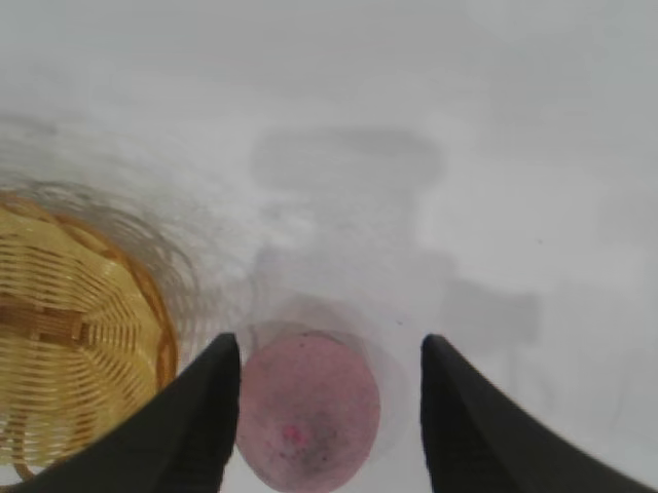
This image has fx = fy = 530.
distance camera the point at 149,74 About 22.3cm.
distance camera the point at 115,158 The point at 115,158 sits about 22.5cm away.
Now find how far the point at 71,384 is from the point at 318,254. approx 11.6cm
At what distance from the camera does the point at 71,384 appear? Somewhere near 22.2cm.
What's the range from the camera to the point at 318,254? Close to 22.4cm.
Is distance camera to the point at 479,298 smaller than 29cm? Yes.
